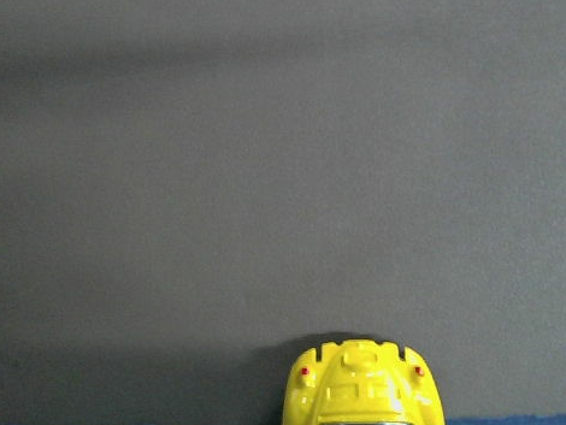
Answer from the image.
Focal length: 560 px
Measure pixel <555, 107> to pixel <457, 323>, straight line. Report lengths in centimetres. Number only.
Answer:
7.5
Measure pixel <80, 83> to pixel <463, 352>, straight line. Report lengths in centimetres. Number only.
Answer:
14.9
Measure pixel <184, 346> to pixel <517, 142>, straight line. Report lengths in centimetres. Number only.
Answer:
12.4
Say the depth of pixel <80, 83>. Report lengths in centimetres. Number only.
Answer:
18.0
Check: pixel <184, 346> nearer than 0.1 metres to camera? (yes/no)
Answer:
no
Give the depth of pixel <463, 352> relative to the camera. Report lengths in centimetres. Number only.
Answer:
17.6
